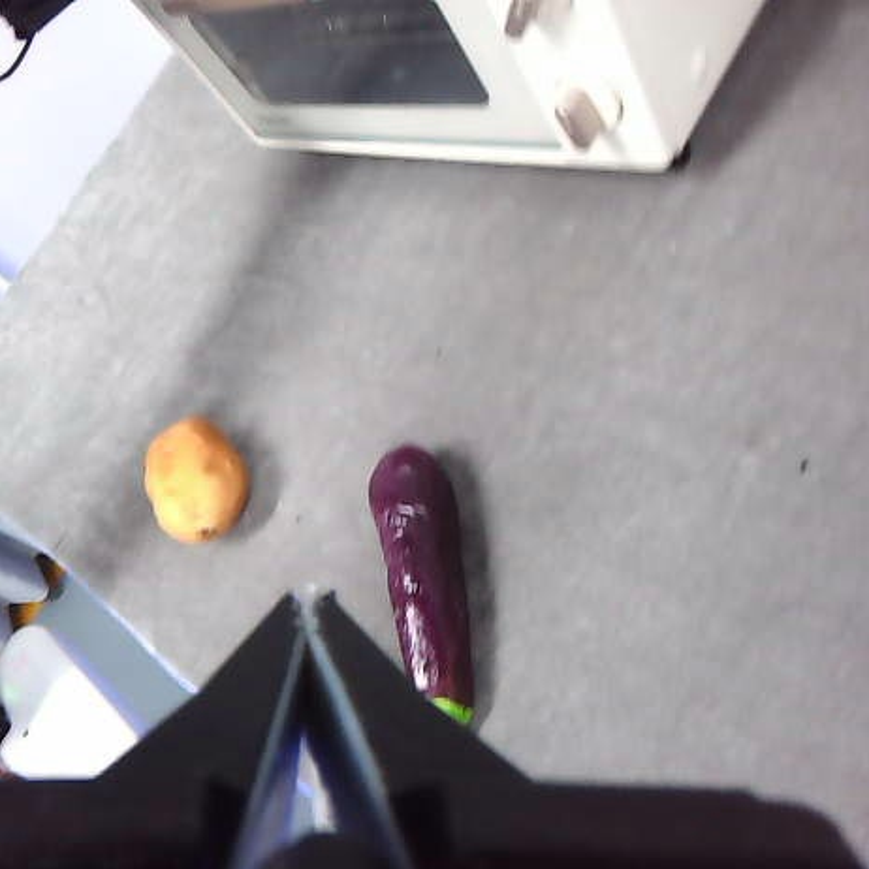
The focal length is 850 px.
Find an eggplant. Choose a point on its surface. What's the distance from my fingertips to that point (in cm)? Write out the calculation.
Where the fingertips would meet: at (313, 612), depth ≈ 13.4 cm
Eggplant: at (422, 574), depth ≈ 42.3 cm
Ahead = object depth − fingertip depth = 42.3 − 13.4 = 28.9 cm
Right of the fingertips ≈ 5.4 cm
Down from the fingertips ≈ 3.7 cm
Straight-line distance = √(ahead² + right² + down²) = √(28.9² + 5.4² + 3.7²) = 29.6 cm
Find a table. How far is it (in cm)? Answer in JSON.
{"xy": [638, 414], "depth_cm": 43.0}
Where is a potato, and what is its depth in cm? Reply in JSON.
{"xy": [196, 478], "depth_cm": 52.3}
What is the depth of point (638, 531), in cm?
40.4
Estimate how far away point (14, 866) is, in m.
0.053
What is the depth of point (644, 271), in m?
0.465
